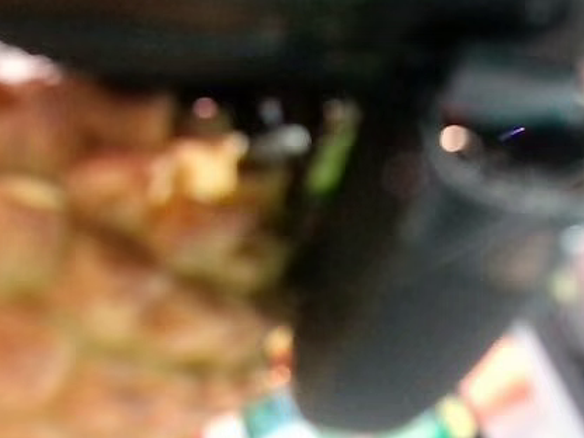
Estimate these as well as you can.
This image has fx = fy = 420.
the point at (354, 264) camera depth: 0.064 m.
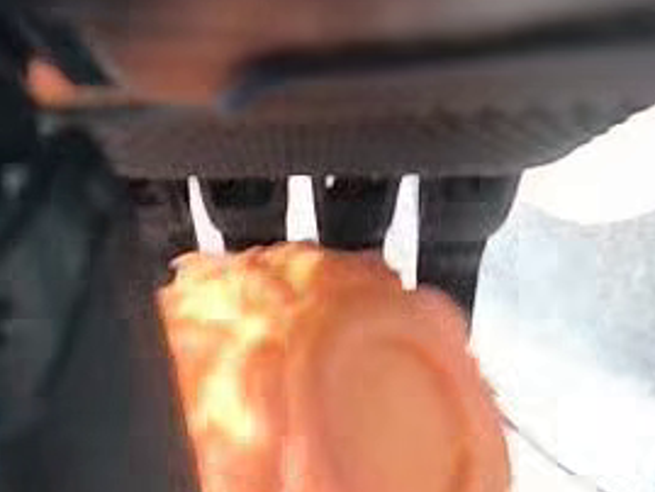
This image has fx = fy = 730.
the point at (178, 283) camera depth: 0.114 m.
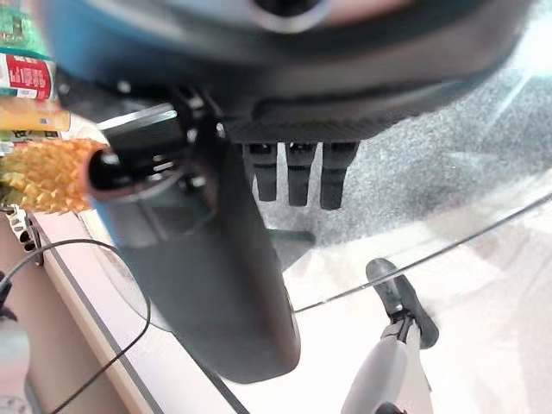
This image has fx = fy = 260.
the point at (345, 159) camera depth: 0.123 m.
